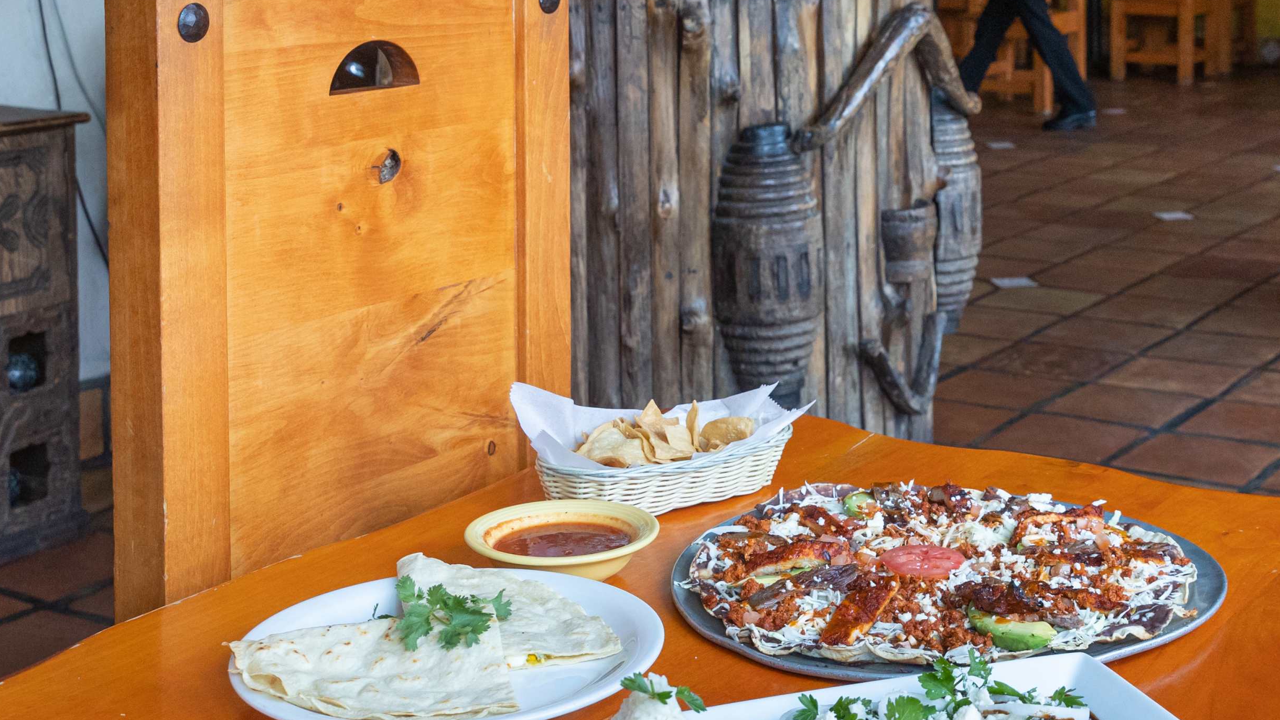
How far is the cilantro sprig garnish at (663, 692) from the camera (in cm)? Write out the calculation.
Edge pixels: (624, 677), (706, 708)
True span ≈ 4.4 cm
Span in pixels = sqrt((706 - 624)^2 + (708 - 677)^2) = 88 px
Focal length ≈ 1900 px
Distance from the camera = focal length * true span / span in pixels = 1900 * 4.4 / 88 = 95.0 cm
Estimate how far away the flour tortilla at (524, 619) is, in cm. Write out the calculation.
Edge pixels: (413, 553), (593, 658)
True span ≈ 13.0 cm
Span in pixels = sqrt((593 - 413)^2 + (658 - 553)^2) = 208 px
Distance from the camera = focal length * true span / span in pixels = 1900 * 13.0 / 208 = 118.8 cm
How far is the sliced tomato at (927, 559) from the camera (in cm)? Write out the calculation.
Edge pixels: (882, 554), (961, 566)
True span ≈ 5.3 cm
Span in pixels = sqrt((961 - 882)^2 + (566 - 554)^2) = 80 px
Distance from the camera = focal length * true span / span in pixels = 1900 * 5.3 / 80 = 125.9 cm
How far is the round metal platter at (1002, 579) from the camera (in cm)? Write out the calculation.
Edge pixels: (671, 579), (1225, 579)
True span ≈ 34.7 cm
Span in pixels = 1225 - 671 = 554 px
Distance from the camera = focal length * true span / span in pixels = 1900 * 34.7 / 554 = 119.0 cm
